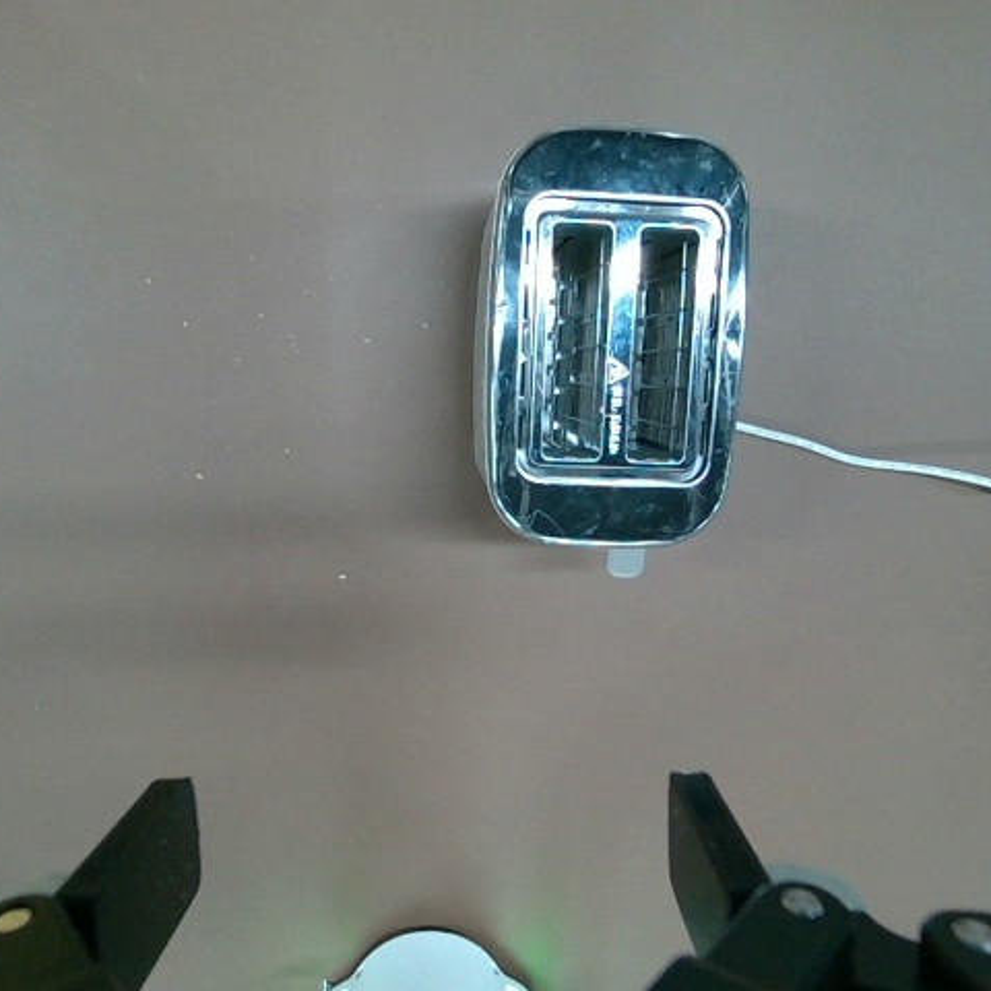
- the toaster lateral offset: right: 92 mm
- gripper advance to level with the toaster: 328 mm
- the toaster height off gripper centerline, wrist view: up: 84 mm
